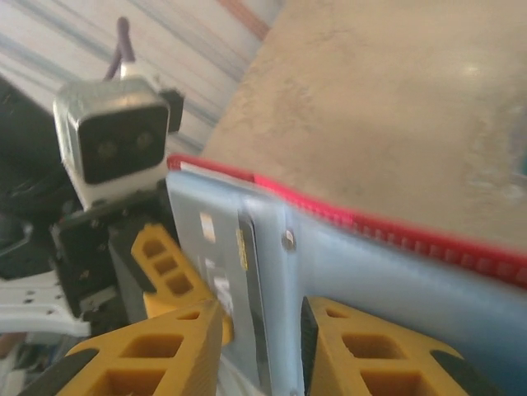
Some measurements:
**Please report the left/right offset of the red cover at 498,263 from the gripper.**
The lateral offset of the red cover at 498,263 from the gripper fingertips is 4.3 cm right.

